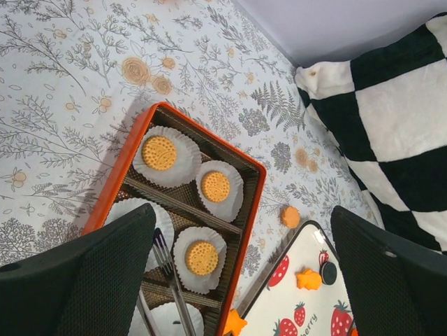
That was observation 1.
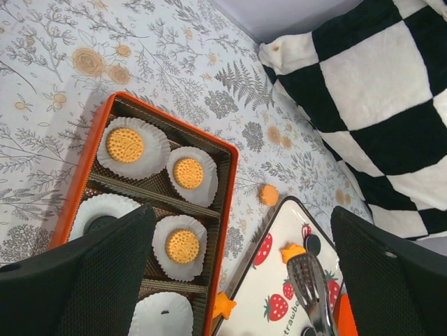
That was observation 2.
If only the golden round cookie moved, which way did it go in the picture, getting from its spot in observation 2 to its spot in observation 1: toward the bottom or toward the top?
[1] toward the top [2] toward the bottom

1

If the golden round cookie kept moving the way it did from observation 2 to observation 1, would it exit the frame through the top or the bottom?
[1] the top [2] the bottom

1

